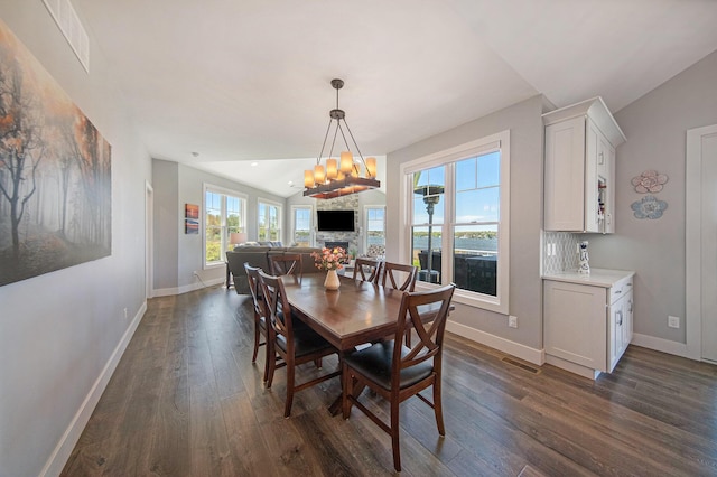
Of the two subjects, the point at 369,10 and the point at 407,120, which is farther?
the point at 407,120

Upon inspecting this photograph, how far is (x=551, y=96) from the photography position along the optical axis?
8.45 ft

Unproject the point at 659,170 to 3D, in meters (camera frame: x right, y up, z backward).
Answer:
(3.34, 0.75, -2.94)

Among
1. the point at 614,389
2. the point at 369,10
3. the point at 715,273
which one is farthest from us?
the point at 715,273

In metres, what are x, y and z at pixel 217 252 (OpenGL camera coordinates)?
(-3.48, -0.35, -6.55)

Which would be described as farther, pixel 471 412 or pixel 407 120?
pixel 407 120

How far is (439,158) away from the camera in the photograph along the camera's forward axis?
3.46 meters

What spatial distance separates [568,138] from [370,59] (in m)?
1.96

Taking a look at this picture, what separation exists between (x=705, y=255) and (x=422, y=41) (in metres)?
3.48

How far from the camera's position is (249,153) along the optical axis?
455cm

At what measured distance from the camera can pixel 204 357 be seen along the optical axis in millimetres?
2646

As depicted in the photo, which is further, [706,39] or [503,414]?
[706,39]

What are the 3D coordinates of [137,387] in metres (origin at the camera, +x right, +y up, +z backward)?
(-1.77, -1.20, -2.12)

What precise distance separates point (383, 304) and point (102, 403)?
2.17 metres

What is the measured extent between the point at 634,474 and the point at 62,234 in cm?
332

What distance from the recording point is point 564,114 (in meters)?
2.46

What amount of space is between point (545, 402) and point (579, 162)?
2.06 m

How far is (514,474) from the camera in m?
1.40

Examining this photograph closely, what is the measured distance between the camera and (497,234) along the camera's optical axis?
9.59 ft

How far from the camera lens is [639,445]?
1.60 meters

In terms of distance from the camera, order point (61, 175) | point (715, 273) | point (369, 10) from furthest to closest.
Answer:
1. point (715, 273)
2. point (369, 10)
3. point (61, 175)

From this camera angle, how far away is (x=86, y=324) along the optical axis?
182cm

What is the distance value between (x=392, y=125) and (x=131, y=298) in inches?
151
